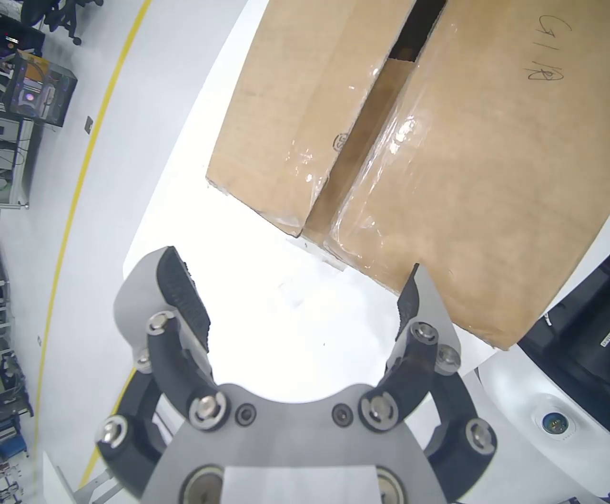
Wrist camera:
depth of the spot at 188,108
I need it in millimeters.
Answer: about 1221 millimeters
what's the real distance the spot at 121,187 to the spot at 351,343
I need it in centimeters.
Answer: about 185.9 centimeters
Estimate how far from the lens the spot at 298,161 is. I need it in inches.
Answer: about 6.1 inches
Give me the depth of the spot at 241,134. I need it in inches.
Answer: about 6.9 inches
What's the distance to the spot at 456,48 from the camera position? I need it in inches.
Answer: about 4.4 inches
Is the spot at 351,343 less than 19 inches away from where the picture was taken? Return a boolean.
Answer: true
